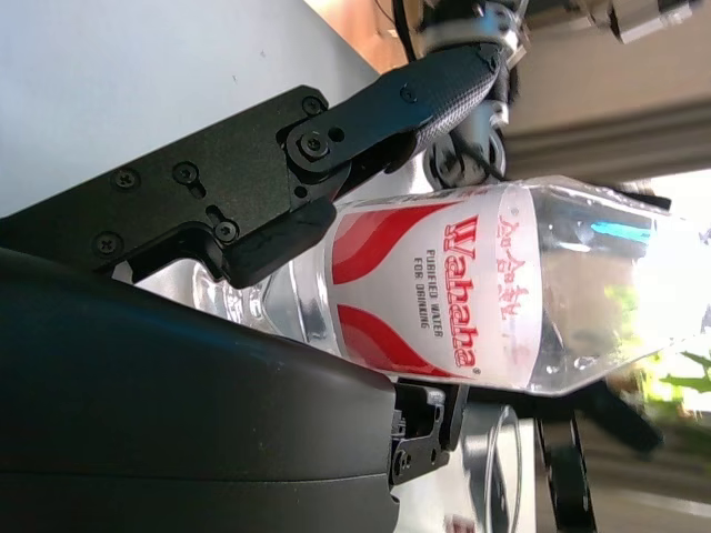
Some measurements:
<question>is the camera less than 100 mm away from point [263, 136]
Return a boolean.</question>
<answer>True</answer>
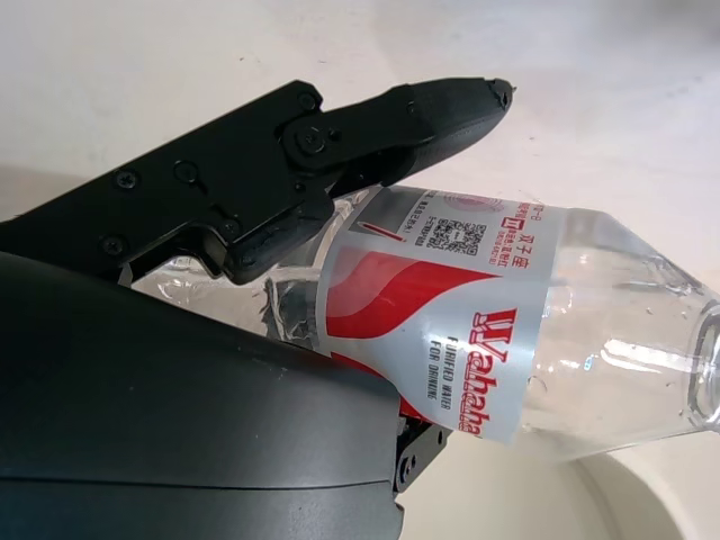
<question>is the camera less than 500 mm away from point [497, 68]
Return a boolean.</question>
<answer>True</answer>
